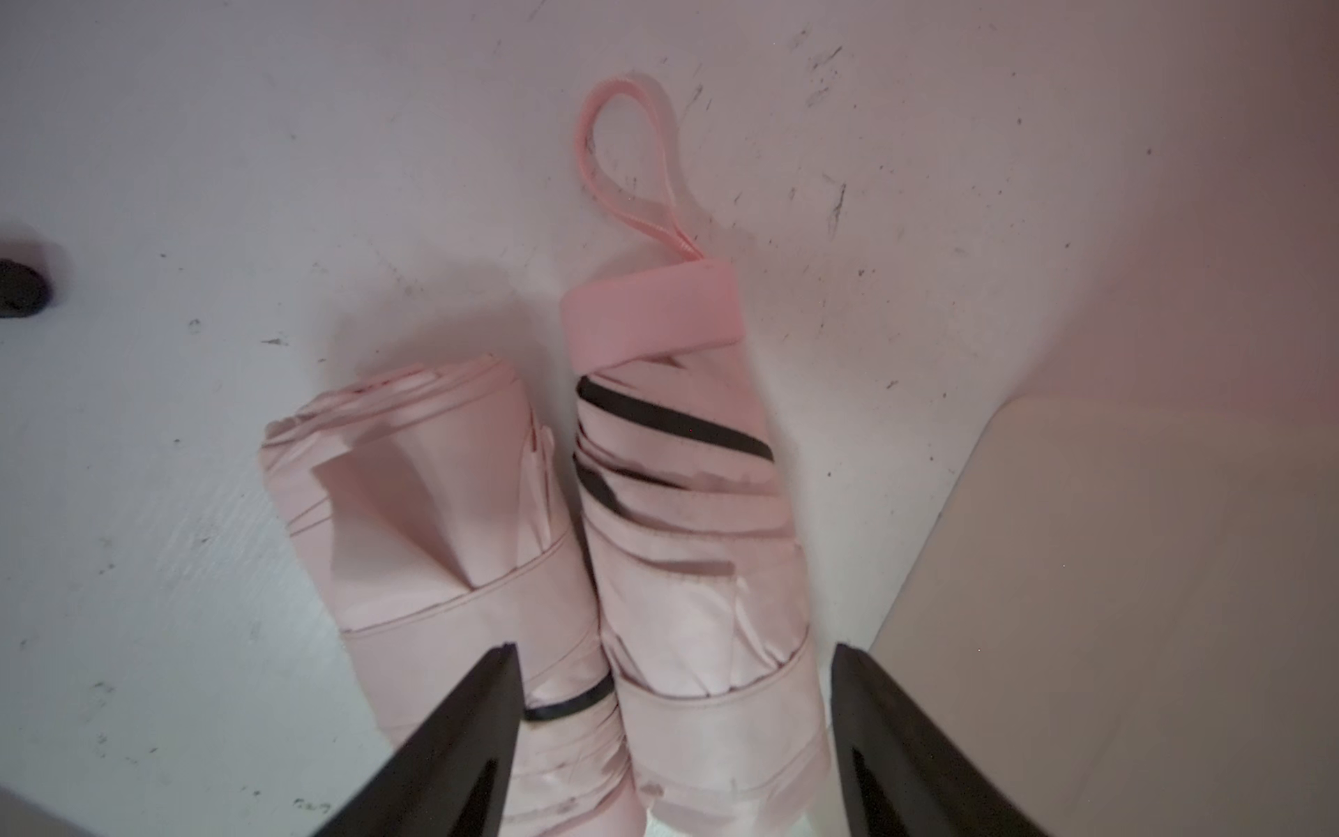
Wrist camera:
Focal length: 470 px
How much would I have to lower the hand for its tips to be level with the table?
approx. 7.2 cm
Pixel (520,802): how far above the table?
approx. 3.9 cm
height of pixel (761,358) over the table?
approx. 0.0 cm
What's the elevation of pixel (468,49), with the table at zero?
approx. 0.0 cm
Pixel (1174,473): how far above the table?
approx. 5.8 cm
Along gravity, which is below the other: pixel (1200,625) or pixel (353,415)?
pixel (353,415)
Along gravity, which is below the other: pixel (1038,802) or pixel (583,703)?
pixel (583,703)
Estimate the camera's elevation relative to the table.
approx. 16.0 cm
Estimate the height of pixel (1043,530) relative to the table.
approx. 3.7 cm
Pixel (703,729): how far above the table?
approx. 4.0 cm
